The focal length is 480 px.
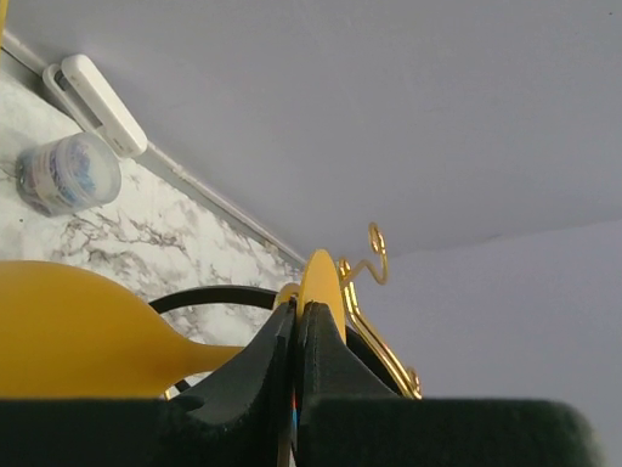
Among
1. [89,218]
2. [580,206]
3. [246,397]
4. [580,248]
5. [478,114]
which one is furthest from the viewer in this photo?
[580,248]

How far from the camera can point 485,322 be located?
0.97 m

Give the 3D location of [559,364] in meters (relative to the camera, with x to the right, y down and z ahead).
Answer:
(0.484, 0.254, 0.898)

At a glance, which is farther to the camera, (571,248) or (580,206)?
(571,248)

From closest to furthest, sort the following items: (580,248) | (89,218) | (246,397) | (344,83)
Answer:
(246,397), (89,218), (344,83), (580,248)

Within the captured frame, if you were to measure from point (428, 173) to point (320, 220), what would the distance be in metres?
0.23

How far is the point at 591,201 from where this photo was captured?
865 millimetres

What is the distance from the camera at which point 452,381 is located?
0.96m

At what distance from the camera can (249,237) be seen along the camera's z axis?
2.556 feet

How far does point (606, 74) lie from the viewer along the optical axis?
51.6cm

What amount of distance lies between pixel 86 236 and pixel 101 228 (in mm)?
23

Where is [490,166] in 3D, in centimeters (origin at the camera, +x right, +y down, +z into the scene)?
(26.7, -10.0, 70.6)

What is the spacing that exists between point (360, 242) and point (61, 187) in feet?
2.23

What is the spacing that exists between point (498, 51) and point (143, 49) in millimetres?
341

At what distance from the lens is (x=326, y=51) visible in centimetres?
46.1

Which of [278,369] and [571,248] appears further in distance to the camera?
[571,248]

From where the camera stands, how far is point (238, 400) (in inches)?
2.92

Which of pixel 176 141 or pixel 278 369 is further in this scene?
pixel 176 141

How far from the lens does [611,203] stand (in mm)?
880

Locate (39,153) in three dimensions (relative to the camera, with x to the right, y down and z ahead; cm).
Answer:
(-21.1, -6.2, 37.6)

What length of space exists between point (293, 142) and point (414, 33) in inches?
8.39

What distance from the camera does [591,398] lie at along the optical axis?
86.3 centimetres

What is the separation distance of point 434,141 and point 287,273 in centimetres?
40.4
